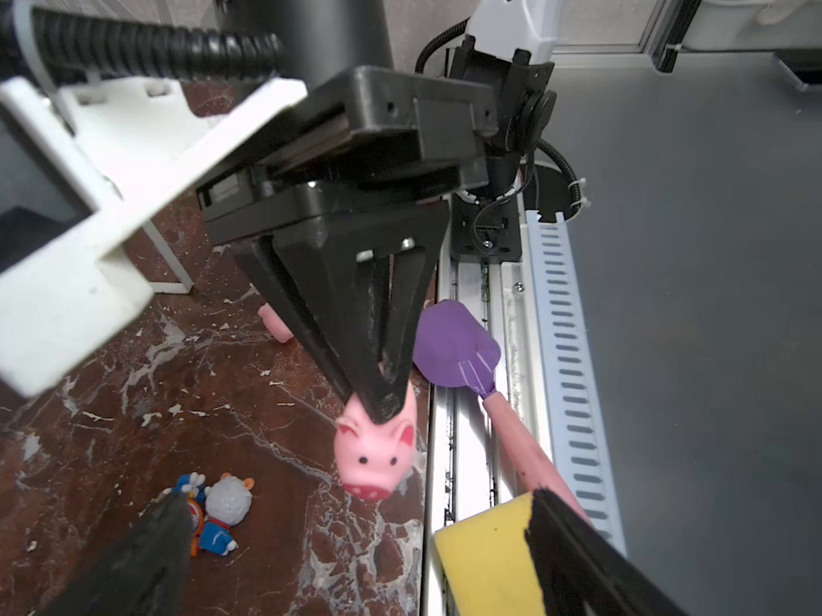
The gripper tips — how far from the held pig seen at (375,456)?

That's about 45 millimetres.

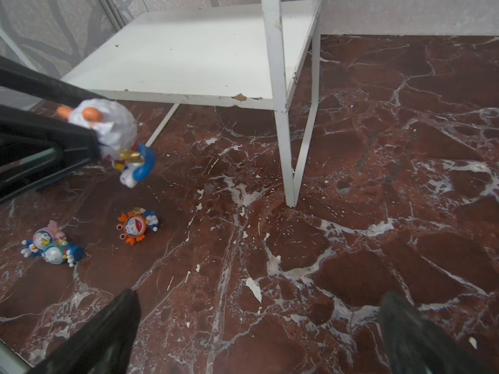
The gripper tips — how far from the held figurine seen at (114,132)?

That's about 92 millimetres.

